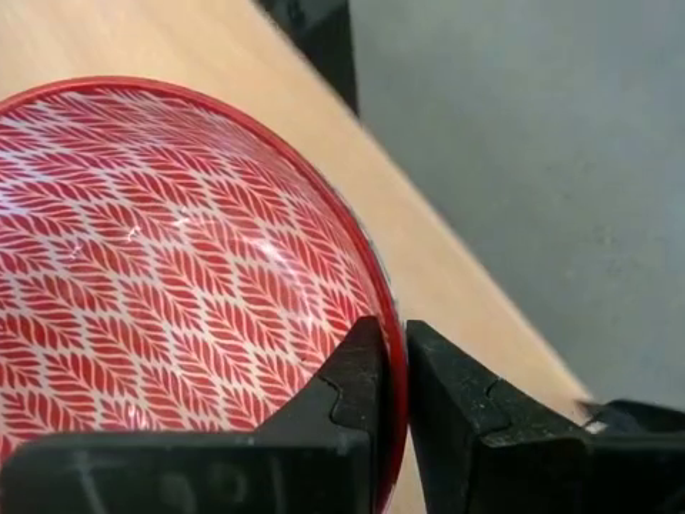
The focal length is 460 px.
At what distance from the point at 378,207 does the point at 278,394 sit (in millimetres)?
94

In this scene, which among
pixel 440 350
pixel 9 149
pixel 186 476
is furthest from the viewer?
pixel 9 149

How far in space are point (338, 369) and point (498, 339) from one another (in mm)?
126

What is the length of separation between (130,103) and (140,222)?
0.121 ft

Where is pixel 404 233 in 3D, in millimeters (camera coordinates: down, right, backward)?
(-10, 26, -196)

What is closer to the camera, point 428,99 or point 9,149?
point 9,149

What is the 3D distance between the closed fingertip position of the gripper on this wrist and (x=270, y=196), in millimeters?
51

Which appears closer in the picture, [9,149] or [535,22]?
[9,149]

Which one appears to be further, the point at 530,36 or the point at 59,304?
the point at 530,36

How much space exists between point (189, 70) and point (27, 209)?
113 millimetres

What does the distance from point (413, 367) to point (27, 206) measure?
119mm

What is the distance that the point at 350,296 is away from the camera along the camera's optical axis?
12.5 cm

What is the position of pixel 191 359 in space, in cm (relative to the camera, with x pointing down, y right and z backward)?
(3.1, -4.6, -14.2)

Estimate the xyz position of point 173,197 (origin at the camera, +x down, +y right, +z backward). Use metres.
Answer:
(-0.017, -0.049, -0.135)

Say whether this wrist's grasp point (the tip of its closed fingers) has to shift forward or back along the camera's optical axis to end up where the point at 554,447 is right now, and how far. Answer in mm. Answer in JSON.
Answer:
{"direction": "back", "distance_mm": 65}

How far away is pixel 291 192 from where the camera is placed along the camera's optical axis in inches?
4.88

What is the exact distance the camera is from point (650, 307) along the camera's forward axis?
0.957 meters

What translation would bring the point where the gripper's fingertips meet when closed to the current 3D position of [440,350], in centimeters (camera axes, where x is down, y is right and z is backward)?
(-0.2, 0.6, 2.3)

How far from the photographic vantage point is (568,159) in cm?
102.4

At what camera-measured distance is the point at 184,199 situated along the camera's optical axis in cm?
13.5

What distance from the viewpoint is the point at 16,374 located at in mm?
138

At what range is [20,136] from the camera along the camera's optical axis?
123 millimetres

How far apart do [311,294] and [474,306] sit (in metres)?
0.086

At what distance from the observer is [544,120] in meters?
1.046

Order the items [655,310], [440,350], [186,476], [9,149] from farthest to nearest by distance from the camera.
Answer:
[655,310] > [9,149] > [440,350] > [186,476]

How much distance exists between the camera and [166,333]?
0.143 metres

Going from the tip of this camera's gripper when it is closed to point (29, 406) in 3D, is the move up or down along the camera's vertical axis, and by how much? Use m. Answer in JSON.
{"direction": "down", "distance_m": 0.026}
